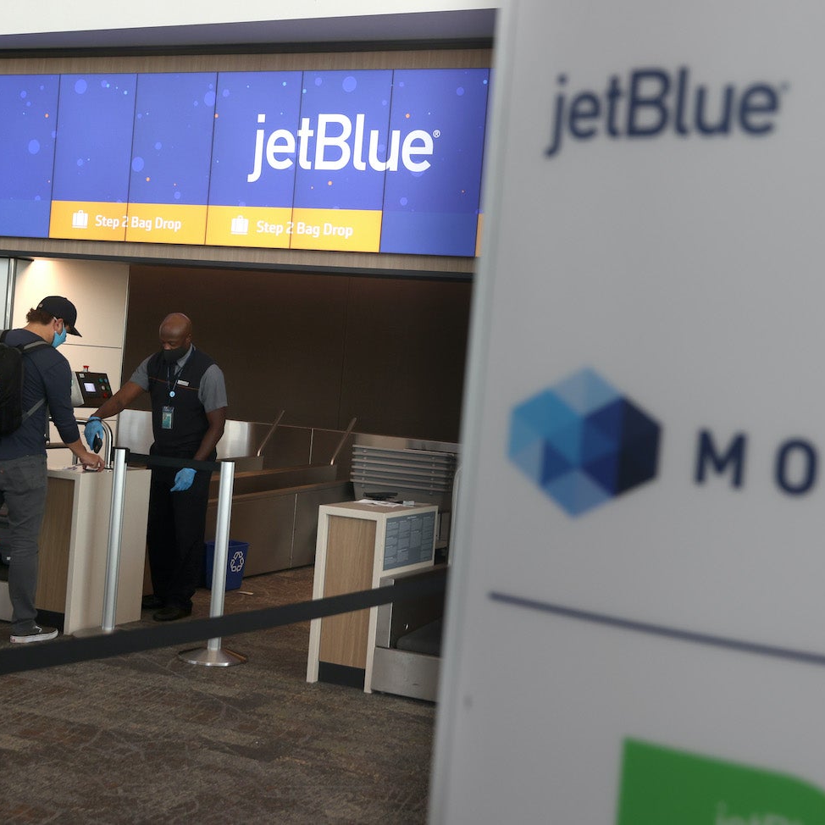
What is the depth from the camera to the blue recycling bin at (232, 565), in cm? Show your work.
Edges: (230, 539), (230, 591)
True span across the line of sight ≈ 32.7 cm
Span in the image = 591 - 539 = 52 px
Focal length ≈ 1080 px
Depth = focal length · true span / span in the image = 1080 · 32.7 / 52 = 679.2 cm
